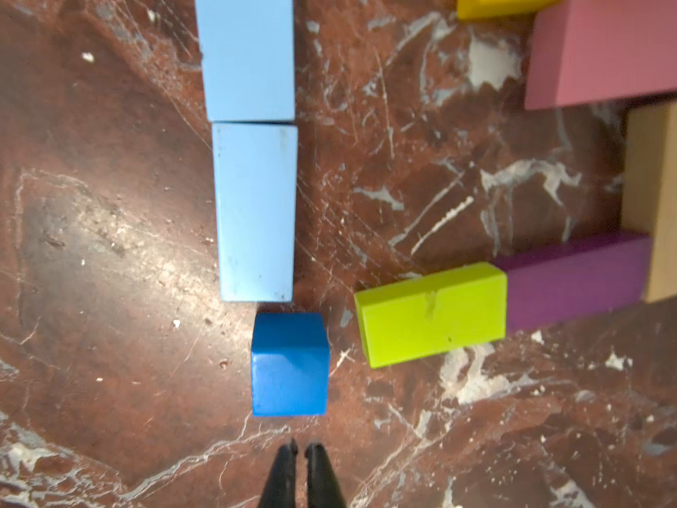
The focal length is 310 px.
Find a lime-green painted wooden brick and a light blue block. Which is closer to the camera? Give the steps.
Lime-green painted wooden brick: at (443, 311), depth ≈ 13.2 cm
Light blue block: at (255, 149), depth ≈ 10.6 cm
Compare the depths: 10.6 < 13.2
Closer to the camera: light blue block
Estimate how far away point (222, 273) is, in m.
0.121
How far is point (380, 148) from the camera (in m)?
0.122
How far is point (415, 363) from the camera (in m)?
0.158
